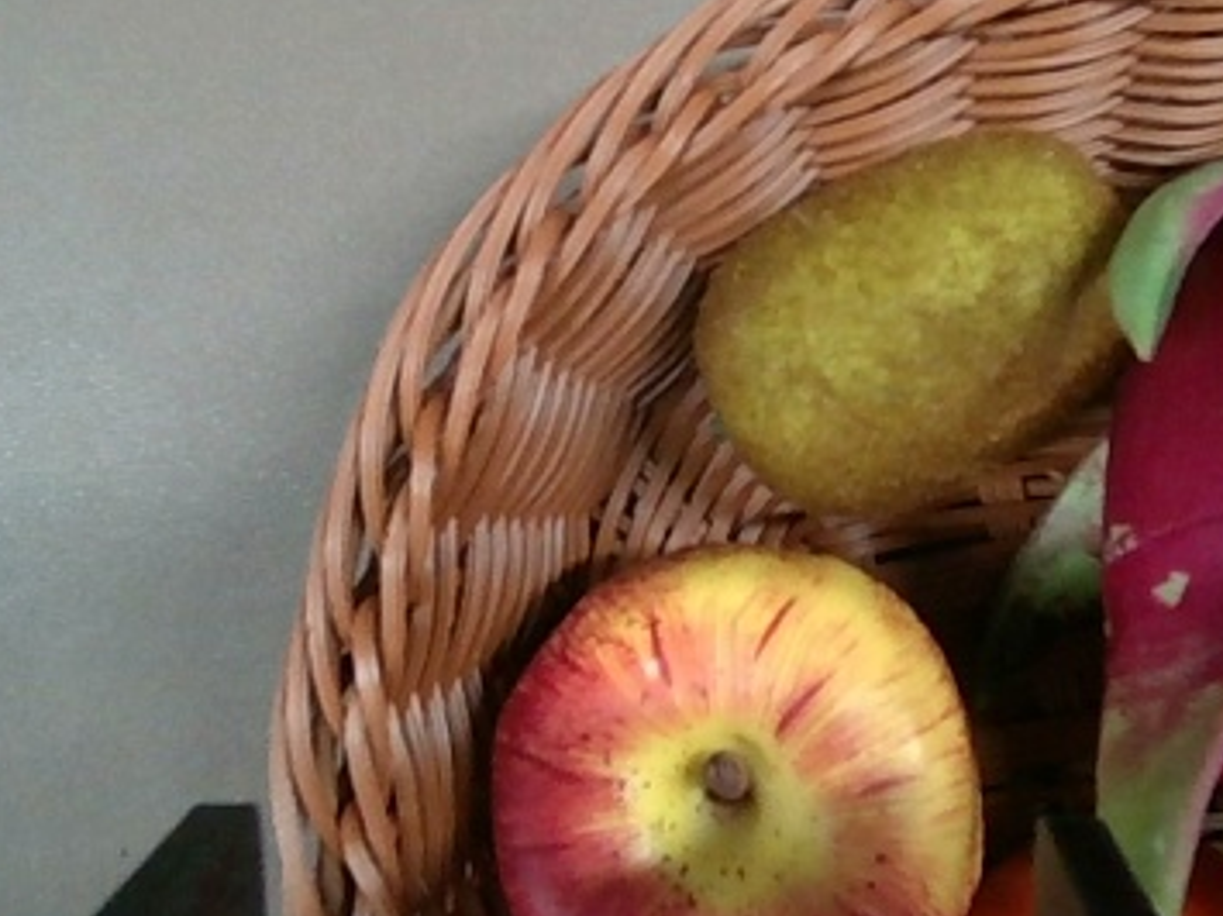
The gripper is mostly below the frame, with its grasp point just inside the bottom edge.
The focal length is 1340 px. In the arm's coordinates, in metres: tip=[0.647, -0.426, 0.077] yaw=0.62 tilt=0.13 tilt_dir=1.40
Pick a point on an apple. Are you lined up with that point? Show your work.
Apple: at (735, 762)
Where the gripper would land: (648, 865)
Gap right in the image ≈ 0.011 m
Gap up in the image ≈ 0.013 m
Image right, in the arm's axes = (cos(yaw), sin(yaw)) = (cos(0.62), sin(0.62)) = (0.814, 0.581)
Image up, in the arm's axes = (-sin(yaw), cos(yaw)) = (-0.581, 0.814)
Move = gap right × image right + gap up × image up = 0.011 × (0.814, 0.581) + 0.013 × (-0.581, 0.814) = (0.001, 0.017) m
Target = tip + move = (0.647, -0.426) + (0.001, 0.017) = (0.648, -0.409) m
Length of the move = √(0.001² + 0.017²) = 0.017 m
Lined up (within 0.02 m)? 0.017 < 0.02, so yes
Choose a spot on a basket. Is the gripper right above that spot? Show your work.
Basket: at (1162, 22)
Where the gripper would land: (648, 865)
Gap right in the image ≈ 0.078 m
Gap up in the image ≈ 0.114 m
Image right, in the arm's axes = (cos(yaw), sin(yaw)) = (cos(0.62), sin(0.62)) = (0.814, 0.581)
Image up, in the arm's axes = (-sin(yaw), cos(yaw)) = (-0.581, 0.814)
Move = gap right × image right + gap up × image up = 0.078 × (0.814, 0.581) + 0.114 × (-0.581, 0.814) = (-0.003, 0.138) m
Target = tip + move = (0.647, -0.426) + (-0.003, 0.138) = (0.644, -0.288) m
Length of the move = √((-0.003)² + 0.138²) = 0.138 m
Lined up (within 0.02 m)? 0.138 ≥ 0.02, so no
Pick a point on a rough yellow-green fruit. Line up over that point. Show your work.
Rough yellow-green fruit: at (904, 325)
Where the gripper would land: (648, 865)
Gap right in the image ≈ 0.036 m
Gap up in the image ≈ 0.070 m
Image right, in the arm's axes = (cos(yaw), sin(yaw)) = (cos(0.62), sin(0.62)) = (0.814, 0.581)
Image up, in the arm's axes = (-sin(yaw), cos(yaw)) = (-0.581, 0.814)
Move = gap right × image right + gap up × image up = 0.036 × (0.814, 0.581) + 0.070 × (-0.581, 0.814) = (-0.011, 0.078) m
Target = tip + move = (0.647, -0.426) + (-0.011, 0.078) = (0.636, -0.348) m
Length of the move = √((-0.011)² + 0.078²) = 0.079 m
Already lined up (within 0.02 m)? 0.079 ≥ 0.02, so no
